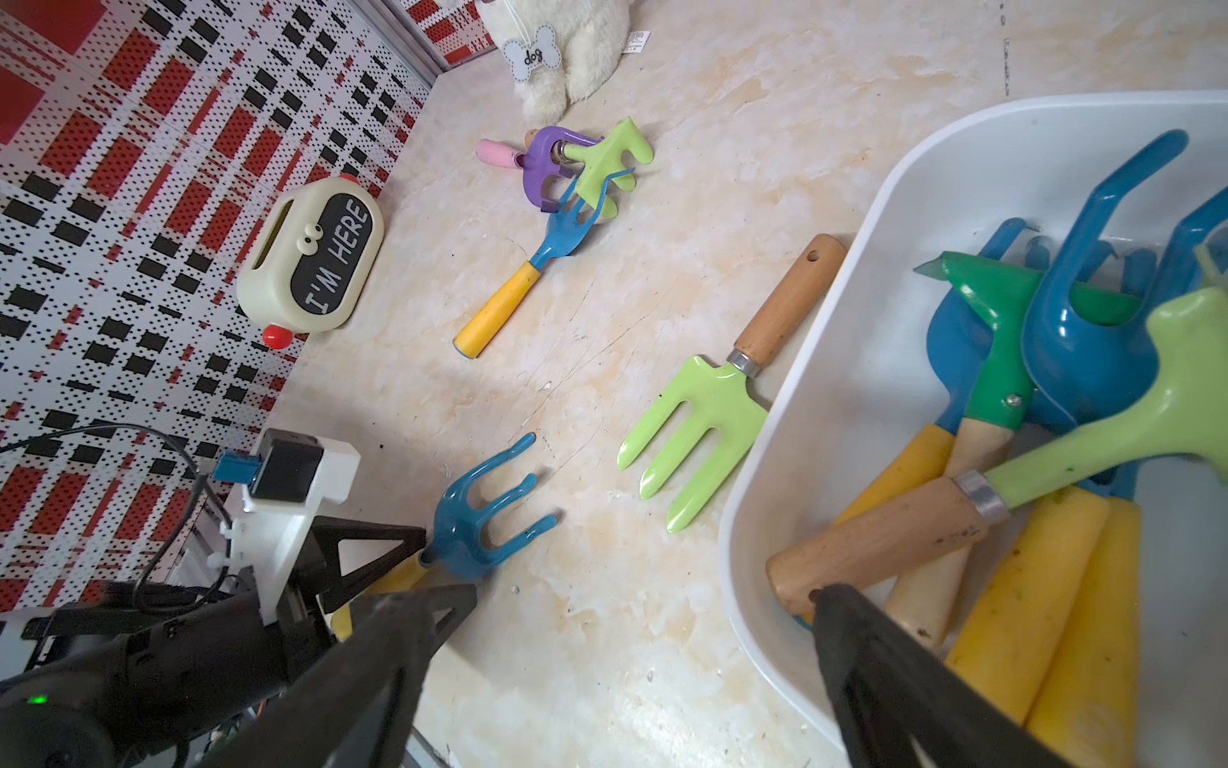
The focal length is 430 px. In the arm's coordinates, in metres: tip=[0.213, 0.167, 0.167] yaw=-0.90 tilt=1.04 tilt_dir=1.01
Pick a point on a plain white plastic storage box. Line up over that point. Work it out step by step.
Plain white plastic storage box: at (1021, 158)
Where the gripper would land: (737, 625)
Gap right in the picture ≈ 0.147 m
Gap up in the picture ≈ 0.173 m
Picture right, in the arm's axes = (cos(yaw), sin(yaw)) = (cos(-0.90), sin(-0.90)) = (0.622, -0.783)
Picture up, in the arm's axes = (-sin(yaw), cos(yaw)) = (0.783, 0.622)
Move = gap right × picture right + gap up × picture up = 0.147 × (0.622, -0.783) + 0.173 × (0.783, 0.622) = (0.227, -0.007) m
New position = tip + move = (0.213, 0.167) + (0.227, -0.007) = (0.440, 0.160) m
Distance to move = √(0.227² + (-0.007)²) = 0.227 m
Lined up to begin with (within 0.02 m)? 0.227 ≥ 0.02, so no
